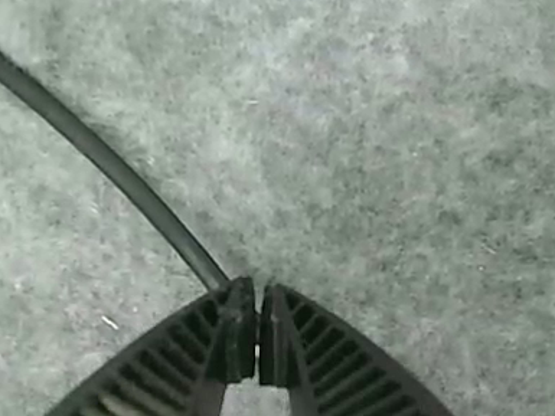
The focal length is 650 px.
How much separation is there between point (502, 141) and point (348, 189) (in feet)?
0.124

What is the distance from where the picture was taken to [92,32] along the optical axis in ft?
0.484

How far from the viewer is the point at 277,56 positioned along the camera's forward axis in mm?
148

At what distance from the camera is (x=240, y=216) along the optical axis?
0.499 ft

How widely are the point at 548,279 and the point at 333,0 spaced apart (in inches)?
3.28

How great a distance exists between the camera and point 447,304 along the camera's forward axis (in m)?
0.154

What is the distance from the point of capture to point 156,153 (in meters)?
0.150

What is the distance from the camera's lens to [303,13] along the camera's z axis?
0.147 meters

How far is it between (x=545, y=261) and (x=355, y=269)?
1.80 inches

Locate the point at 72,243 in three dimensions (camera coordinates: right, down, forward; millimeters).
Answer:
(-47, 8, 153)

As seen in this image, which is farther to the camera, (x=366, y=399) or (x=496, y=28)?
(x=496, y=28)

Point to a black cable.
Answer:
(49, 110)

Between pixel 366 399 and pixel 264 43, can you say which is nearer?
pixel 366 399

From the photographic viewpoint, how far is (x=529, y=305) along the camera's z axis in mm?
154

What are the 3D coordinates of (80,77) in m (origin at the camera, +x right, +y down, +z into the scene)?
(-0.044, -0.030, 0.149)

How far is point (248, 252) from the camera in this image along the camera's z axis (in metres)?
0.153

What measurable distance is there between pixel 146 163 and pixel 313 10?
0.052 metres
